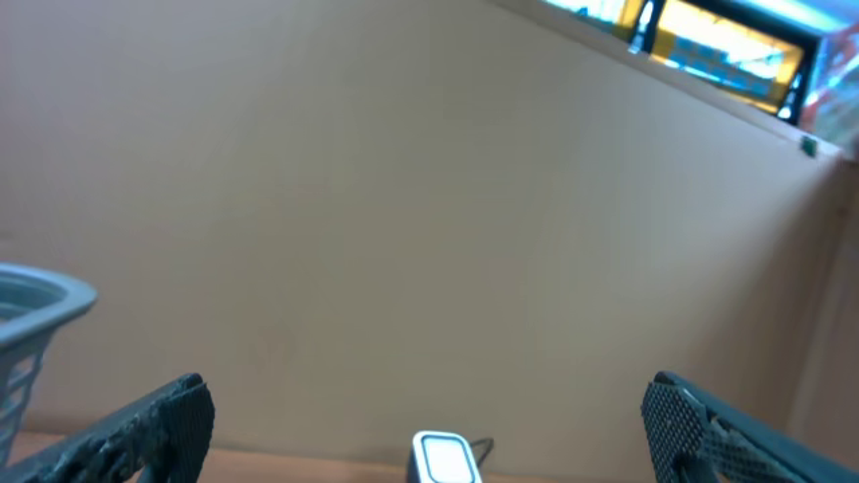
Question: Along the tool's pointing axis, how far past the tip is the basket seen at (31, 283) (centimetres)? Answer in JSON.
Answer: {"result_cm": 22.4}

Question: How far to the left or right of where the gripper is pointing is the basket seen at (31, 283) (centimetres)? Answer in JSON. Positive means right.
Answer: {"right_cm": -32.0}

